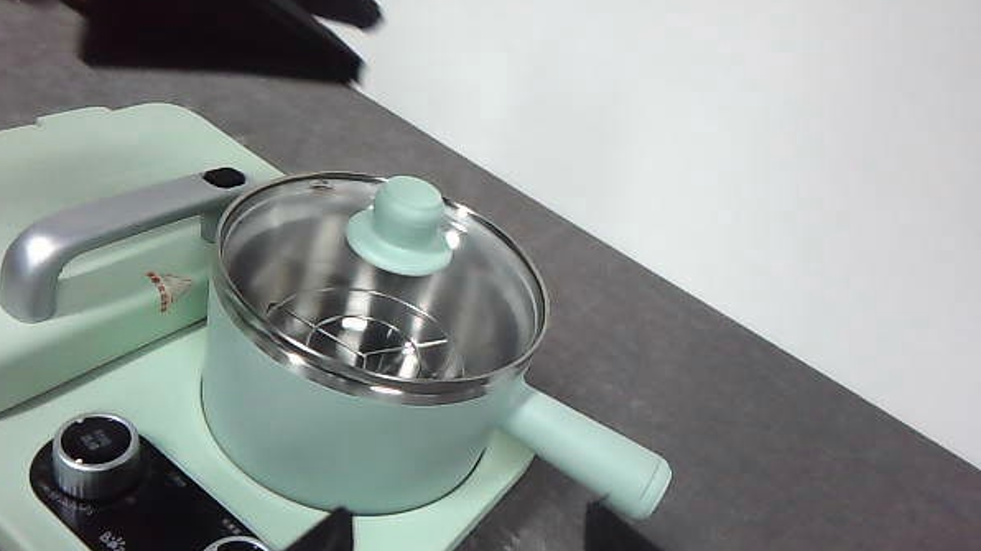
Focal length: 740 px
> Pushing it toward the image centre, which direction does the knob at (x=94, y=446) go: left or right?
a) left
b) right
b
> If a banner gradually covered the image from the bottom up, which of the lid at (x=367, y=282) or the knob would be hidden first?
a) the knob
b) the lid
a
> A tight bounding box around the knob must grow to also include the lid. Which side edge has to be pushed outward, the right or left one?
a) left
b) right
b
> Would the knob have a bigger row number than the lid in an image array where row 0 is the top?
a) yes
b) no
a
